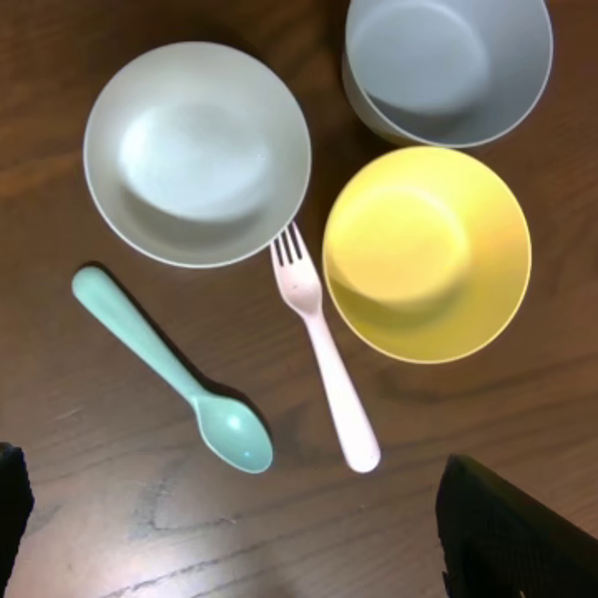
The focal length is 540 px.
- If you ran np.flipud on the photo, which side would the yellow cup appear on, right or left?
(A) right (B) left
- (A) right
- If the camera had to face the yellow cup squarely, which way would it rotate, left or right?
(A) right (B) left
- (A) right
